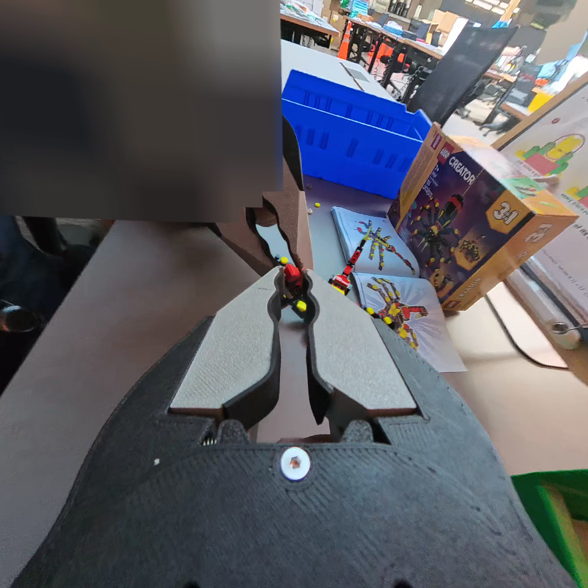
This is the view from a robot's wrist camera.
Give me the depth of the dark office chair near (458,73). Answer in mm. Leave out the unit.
1198
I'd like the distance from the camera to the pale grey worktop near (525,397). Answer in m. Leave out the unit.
0.257
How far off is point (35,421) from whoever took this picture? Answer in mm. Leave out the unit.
159
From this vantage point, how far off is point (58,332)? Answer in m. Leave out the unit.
0.195
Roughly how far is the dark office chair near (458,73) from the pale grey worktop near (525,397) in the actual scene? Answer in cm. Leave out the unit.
160.8
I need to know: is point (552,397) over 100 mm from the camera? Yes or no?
yes
